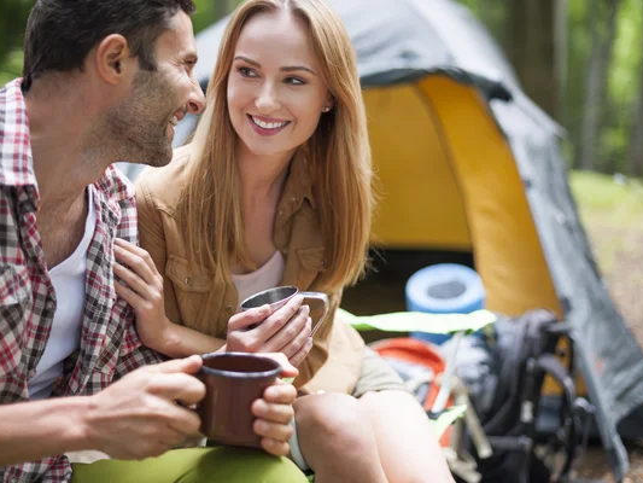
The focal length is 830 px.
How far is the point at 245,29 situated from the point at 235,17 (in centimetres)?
4

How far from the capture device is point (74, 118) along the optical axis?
148 cm

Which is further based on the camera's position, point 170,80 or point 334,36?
point 334,36

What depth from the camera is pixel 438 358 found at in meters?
3.15

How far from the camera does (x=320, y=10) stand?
2.06 metres

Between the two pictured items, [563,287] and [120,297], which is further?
[563,287]

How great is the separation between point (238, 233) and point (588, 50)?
20885 millimetres

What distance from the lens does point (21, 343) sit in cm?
146

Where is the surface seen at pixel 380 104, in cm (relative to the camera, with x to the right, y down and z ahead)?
(39, -91, 549)

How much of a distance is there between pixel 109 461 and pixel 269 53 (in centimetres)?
103

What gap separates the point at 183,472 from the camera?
61.7 inches

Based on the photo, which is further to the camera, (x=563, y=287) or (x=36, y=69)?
(x=563, y=287)

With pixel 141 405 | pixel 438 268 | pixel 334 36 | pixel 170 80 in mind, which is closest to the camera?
pixel 141 405

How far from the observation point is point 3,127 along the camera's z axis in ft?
4.61

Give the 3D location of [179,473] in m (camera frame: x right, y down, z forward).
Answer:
(-0.27, 0.44, 1.57)

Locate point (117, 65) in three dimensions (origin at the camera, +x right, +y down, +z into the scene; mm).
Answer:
(-365, -314, 1480)

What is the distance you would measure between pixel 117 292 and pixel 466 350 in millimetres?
1974

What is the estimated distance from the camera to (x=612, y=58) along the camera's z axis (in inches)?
844

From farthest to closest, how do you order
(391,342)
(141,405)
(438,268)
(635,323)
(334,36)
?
(635,323), (438,268), (391,342), (334,36), (141,405)

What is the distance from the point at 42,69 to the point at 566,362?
2790mm

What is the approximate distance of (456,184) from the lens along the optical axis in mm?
5755

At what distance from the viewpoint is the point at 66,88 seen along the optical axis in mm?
1469

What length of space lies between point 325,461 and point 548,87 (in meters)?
6.50
